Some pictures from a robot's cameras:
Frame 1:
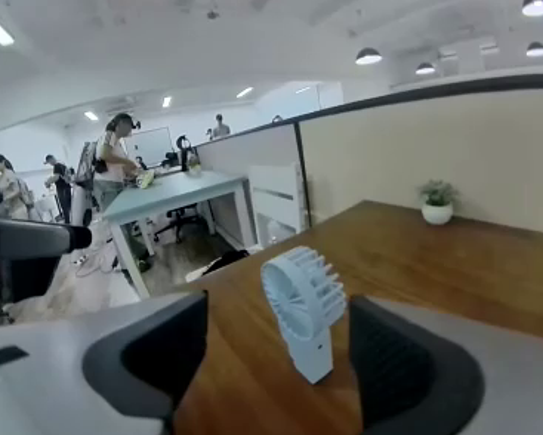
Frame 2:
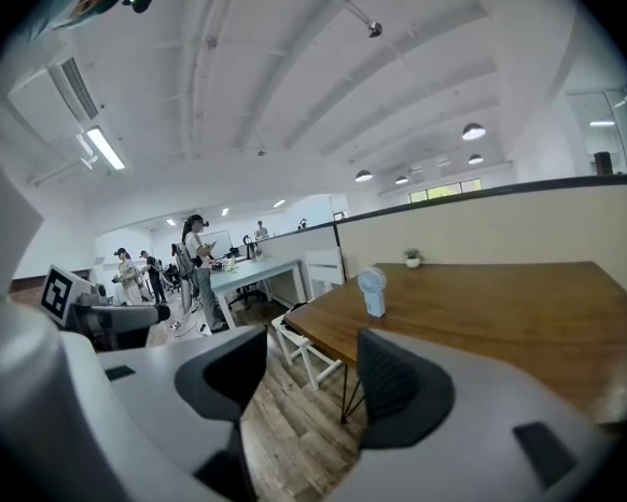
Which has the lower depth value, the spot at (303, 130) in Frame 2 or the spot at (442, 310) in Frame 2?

spot at (442, 310) in Frame 2

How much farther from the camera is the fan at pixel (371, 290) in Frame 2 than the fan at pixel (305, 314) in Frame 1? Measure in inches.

9.7

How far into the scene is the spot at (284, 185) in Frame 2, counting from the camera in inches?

173.6

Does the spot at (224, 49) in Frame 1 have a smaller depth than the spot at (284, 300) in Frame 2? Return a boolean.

False

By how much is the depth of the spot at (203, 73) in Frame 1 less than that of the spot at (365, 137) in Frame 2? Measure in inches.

24.6

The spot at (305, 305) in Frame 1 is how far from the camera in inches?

6.1

